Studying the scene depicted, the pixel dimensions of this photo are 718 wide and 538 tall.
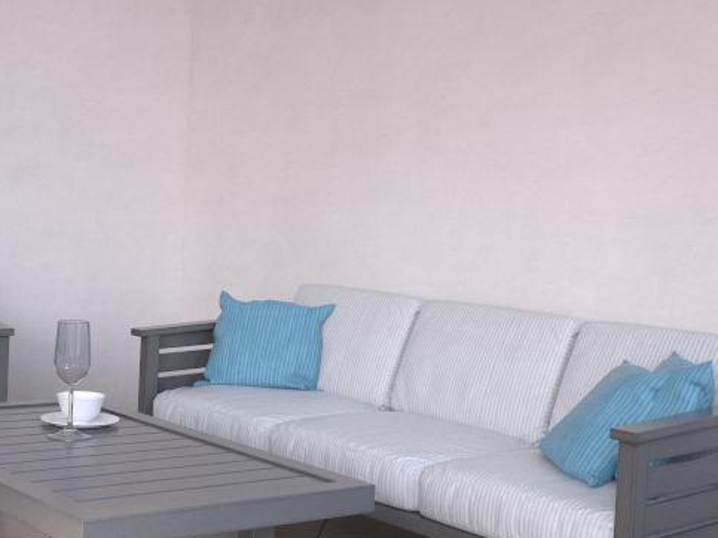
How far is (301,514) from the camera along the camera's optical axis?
2.70 meters

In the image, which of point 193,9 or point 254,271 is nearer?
point 254,271

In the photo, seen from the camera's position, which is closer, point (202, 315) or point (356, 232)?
point (356, 232)

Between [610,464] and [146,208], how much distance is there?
3.00 m

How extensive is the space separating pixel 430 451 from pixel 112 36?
8.91ft

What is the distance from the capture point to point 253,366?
15.0 feet

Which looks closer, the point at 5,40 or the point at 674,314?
the point at 674,314

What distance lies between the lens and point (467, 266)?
14.9ft

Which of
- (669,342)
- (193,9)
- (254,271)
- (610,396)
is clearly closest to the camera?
(610,396)

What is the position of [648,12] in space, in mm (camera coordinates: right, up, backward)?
(852, 758, -3968)

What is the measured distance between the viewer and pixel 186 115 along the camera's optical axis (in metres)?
5.84

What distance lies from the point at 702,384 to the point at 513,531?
0.57 metres

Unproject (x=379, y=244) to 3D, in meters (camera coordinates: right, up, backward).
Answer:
(0.07, 0.09, -4.87)

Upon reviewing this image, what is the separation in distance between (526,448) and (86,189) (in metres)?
2.49

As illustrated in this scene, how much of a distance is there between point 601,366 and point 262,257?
199cm

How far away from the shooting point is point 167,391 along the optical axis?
4.54 metres

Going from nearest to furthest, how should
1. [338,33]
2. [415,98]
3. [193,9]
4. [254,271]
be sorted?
[415,98] → [338,33] → [254,271] → [193,9]

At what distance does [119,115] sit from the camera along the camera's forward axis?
18.4 ft

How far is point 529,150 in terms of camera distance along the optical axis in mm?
4319

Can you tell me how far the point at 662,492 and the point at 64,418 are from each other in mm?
1505

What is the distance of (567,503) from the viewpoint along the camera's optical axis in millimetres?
3167

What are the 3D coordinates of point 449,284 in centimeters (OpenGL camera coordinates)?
(31, -5, -459)

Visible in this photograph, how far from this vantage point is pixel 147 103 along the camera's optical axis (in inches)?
225
